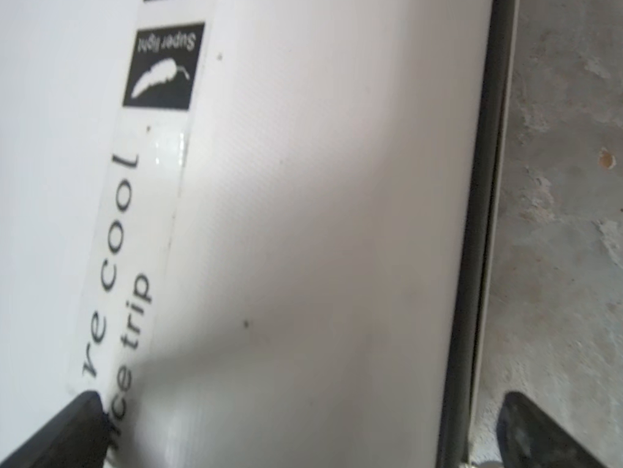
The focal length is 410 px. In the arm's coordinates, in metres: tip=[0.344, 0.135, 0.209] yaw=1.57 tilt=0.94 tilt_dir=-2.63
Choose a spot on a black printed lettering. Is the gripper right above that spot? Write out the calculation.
Black printed lettering: at (116, 231)
Where the gripper would land: (286, 417)
Error right in the picture ≈ -0.032 m
Error up in the picture ≈ 0.040 m
Picture right, in the arm's axes = (cos(yaw), sin(yaw)) = (cos(1.57), sin(1.57)) = (0.001, 1.000)
Picture up, in the arm's axes = (-sin(yaw), cos(yaw)) = (-1.000, 0.001)
Move = error right * picture right + error up * picture up = -0.032 * (0.001, 1.000) + 0.040 * (-1.000, 0.001) = (-0.040, -0.032) m
Target = tip + move = (0.344, 0.135) + (-0.040, -0.032) = (0.304, 0.103) m
Length of the move = sqrt((-0.040)^2 + (-0.032)^2) = 0.051 m
Lined up (within 0.02 m)? 0.051 >= 0.02, so no
